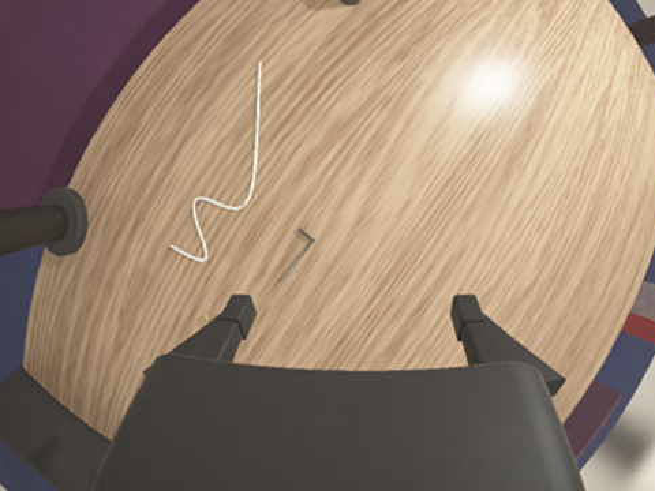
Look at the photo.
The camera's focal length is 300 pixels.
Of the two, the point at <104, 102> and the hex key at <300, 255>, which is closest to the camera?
The hex key at <300, 255> sits closer.
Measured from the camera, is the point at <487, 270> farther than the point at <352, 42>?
Yes
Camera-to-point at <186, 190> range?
Around 33.3 centimetres.
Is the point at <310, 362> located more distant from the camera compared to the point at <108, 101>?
No
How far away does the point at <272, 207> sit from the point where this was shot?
I'd say 34.9 centimetres.
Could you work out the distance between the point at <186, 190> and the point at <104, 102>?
Approximately 61.4 centimetres.
